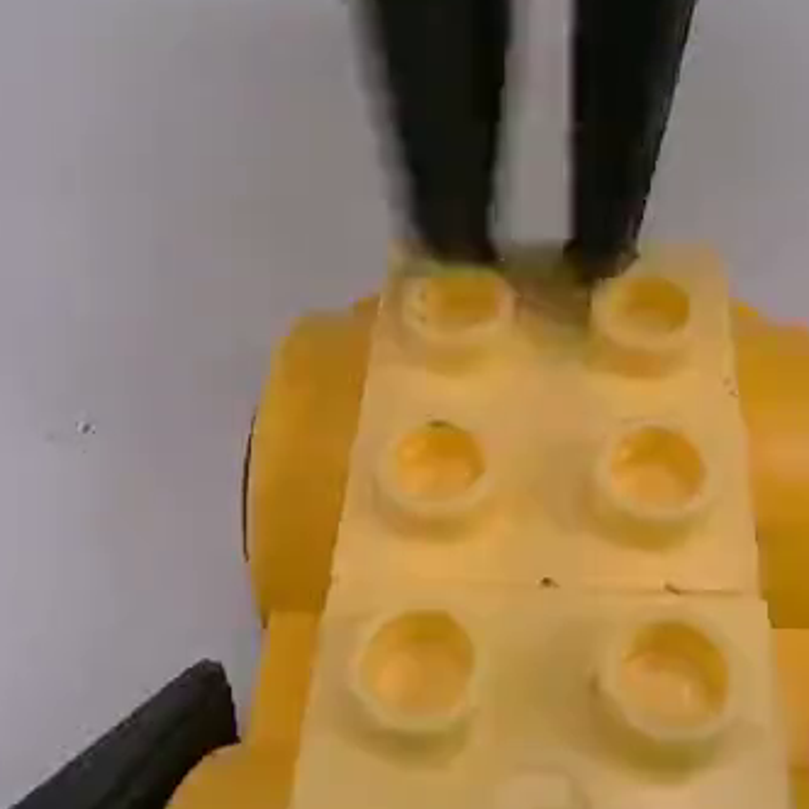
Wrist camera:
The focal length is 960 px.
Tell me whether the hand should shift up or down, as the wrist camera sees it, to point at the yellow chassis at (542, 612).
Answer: Up.
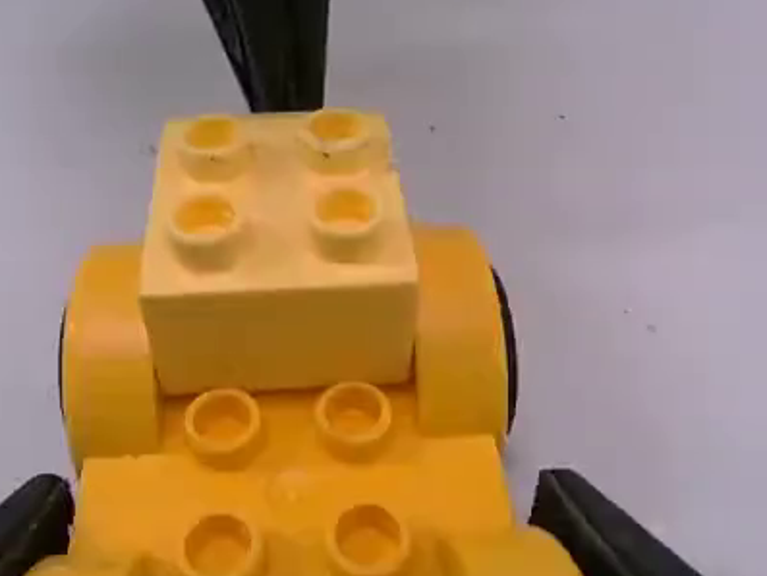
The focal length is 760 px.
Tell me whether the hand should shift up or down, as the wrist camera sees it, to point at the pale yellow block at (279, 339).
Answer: Up.
